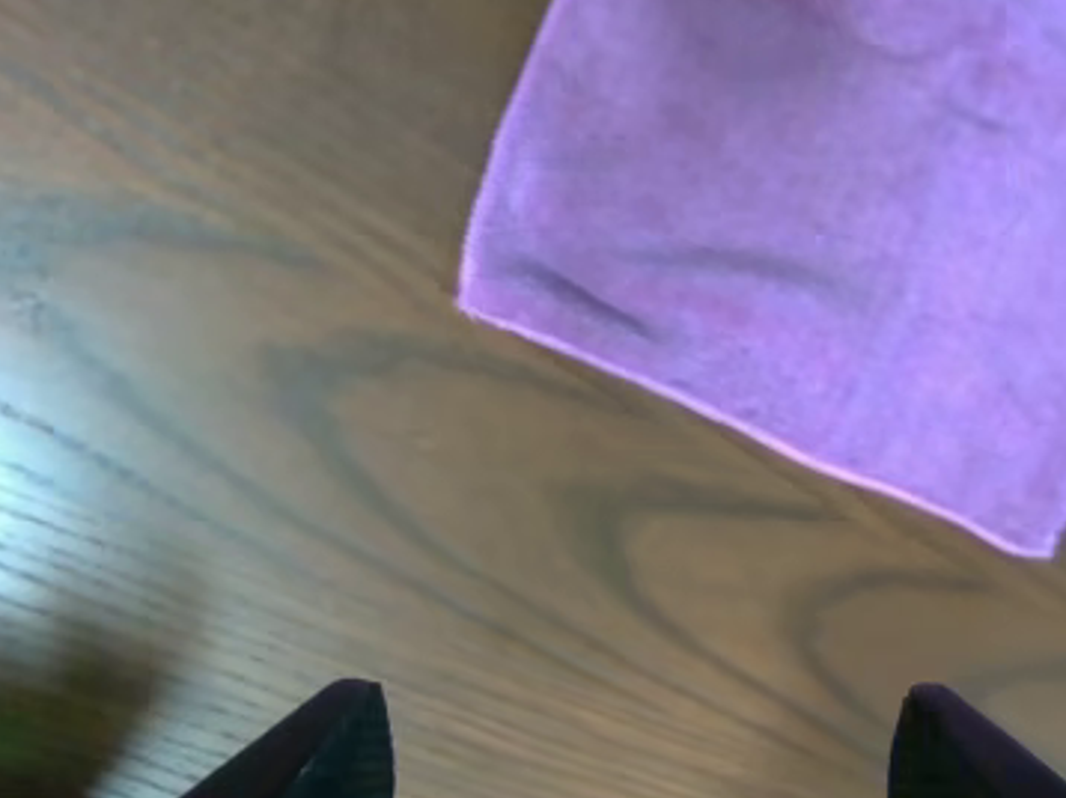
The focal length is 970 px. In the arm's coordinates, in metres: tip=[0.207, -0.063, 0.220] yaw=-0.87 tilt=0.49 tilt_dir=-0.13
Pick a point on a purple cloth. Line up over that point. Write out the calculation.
Purple cloth: at (900, 117)
Spot straight below the gripper: (359, 405)
Gap right in the image ~ 0.201 m
Gap up in the image ~ 0.103 m
Image right, in the arm's axes = (cos(yaw), sin(yaw)) = (cos(-0.87), sin(-0.87)) = (0.645, -0.764)
Image up, in the arm's axes = (-sin(yaw), cos(yaw)) = (0.764, 0.645)
Move = gap right * image right + gap up * image up = 0.201 * (0.645, -0.764) + 0.103 * (0.764, 0.645) = (0.208, -0.087) m
Goal = tip + move = (0.207, -0.063) + (0.208, -0.087) = (0.415, -0.150) m
Distance to move = sqrt(0.208**2 + (-0.087)**2) = 0.225 m
Lined up before the move (within 0.02 m)? 0.225 >= 0.02, so no
